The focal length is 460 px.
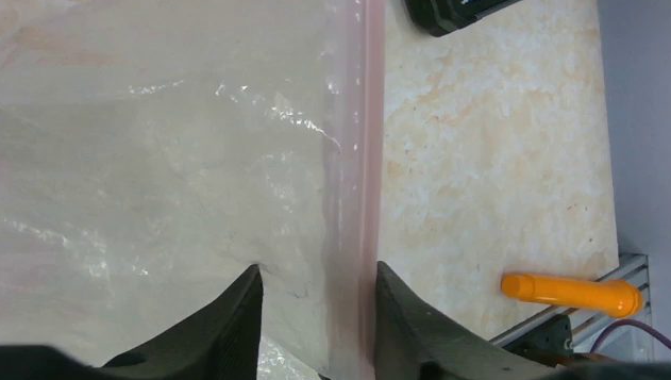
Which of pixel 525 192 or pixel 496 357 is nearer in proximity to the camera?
pixel 496 357

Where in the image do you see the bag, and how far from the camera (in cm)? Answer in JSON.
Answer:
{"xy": [126, 170], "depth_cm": 28.9}

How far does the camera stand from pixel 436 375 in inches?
2.69

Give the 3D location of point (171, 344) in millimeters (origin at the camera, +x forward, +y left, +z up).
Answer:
(78, 29, -27)

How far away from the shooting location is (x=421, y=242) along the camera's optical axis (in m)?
0.45

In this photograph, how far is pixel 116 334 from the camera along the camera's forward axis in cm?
28.8

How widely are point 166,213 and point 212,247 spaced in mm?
38

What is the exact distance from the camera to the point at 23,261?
0.862 ft

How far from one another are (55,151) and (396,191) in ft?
0.90

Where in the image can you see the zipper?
(354, 170)

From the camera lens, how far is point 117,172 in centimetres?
28.7

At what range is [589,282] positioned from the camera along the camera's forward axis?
558mm

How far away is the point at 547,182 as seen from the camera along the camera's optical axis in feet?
1.82

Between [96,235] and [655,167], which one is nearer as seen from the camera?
[96,235]

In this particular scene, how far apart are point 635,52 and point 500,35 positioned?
10.00 inches

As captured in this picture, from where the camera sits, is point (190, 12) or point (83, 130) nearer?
point (83, 130)

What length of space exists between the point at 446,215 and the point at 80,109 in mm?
334

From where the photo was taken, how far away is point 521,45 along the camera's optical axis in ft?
1.73

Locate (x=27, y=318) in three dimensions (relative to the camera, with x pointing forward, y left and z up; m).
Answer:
(0.264, 0.186, -0.078)
